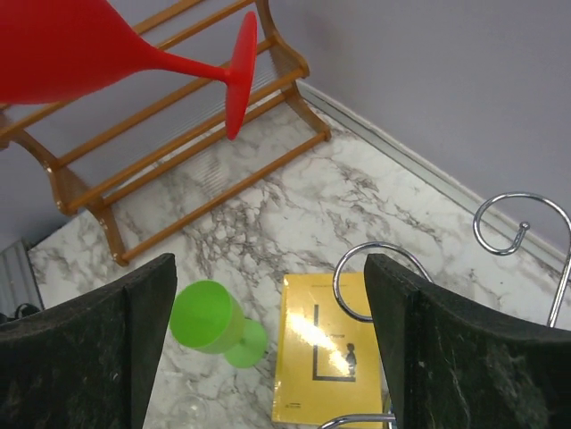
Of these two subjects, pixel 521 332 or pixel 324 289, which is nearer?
pixel 521 332

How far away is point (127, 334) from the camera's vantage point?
0.331ft

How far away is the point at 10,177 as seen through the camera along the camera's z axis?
2.319 ft

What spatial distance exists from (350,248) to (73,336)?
0.550 meters

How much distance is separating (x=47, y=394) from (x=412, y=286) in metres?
0.092

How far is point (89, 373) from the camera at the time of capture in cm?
8.1

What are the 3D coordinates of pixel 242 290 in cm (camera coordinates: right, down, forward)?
(-7.8, 12.9, 60.6)

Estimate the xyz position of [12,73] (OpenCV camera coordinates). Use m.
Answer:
(-0.123, -0.064, 0.156)

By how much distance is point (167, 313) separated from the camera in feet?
0.444

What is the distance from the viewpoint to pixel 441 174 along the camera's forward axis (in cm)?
63.9

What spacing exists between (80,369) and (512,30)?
1.621 ft

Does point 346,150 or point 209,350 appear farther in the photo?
point 346,150

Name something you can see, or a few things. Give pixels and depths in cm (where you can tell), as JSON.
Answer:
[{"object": "yellow card", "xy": [326, 358], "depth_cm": 50.4}, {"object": "green glass", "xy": [210, 316]}, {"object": "wooden rack", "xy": [287, 72], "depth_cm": 68.6}]

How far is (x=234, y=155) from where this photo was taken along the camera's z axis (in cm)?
78.1

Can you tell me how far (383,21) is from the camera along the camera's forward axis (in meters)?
0.537

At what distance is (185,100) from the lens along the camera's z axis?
71.6 centimetres

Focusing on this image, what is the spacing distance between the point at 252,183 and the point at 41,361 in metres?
0.656

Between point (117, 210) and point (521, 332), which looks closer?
point (521, 332)
